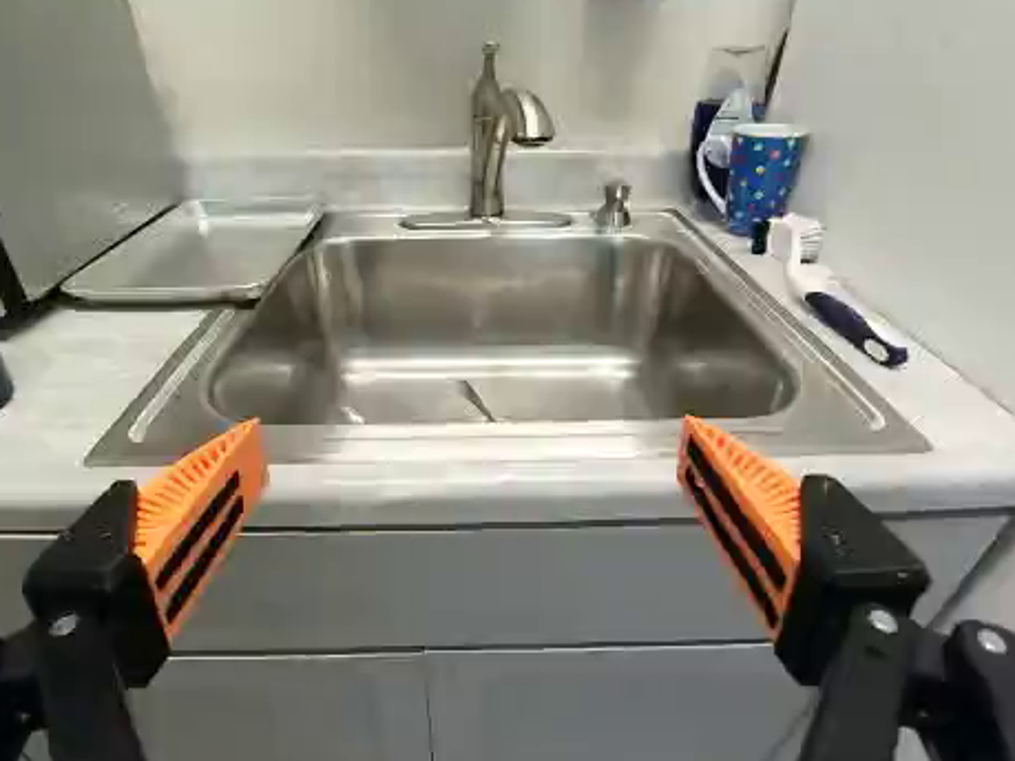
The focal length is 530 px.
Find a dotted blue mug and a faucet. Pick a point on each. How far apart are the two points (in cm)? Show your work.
Dotted blue mug: at (768, 149), depth ≈ 66.7 cm
Faucet: at (507, 116), depth ≈ 58.9 cm
Gap in the image plane ≈ 33.9 cm
Depth gap = 66.7 − 58.9 = 7.8 cm
Distance = √(gap in the image plane² + depth gap²) = √(33.9² + 7.8²) = 34.8 cm
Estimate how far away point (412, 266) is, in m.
0.767
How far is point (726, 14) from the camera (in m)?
0.764
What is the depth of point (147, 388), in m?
0.450
